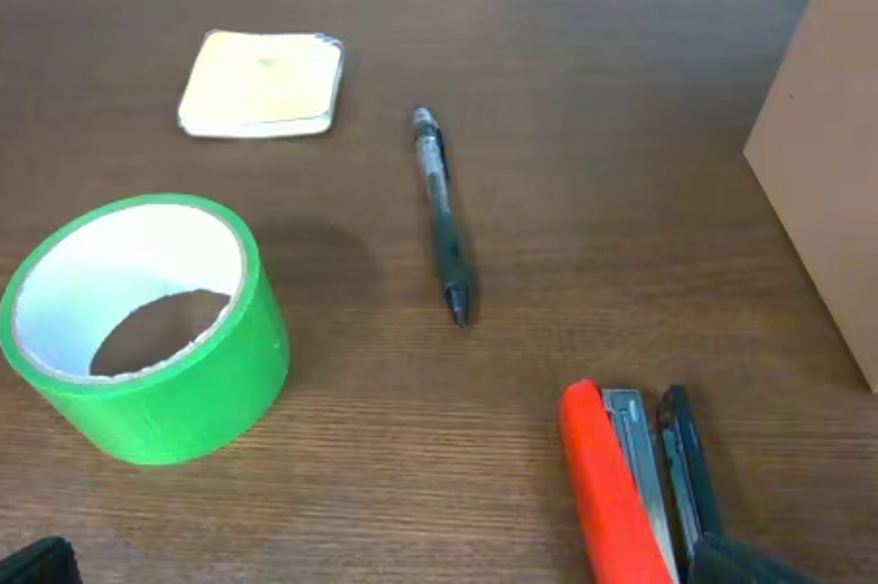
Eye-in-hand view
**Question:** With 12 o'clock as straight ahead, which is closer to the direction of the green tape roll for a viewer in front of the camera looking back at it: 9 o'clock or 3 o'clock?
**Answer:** 3 o'clock

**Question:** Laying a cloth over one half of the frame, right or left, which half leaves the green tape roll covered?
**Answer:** Left

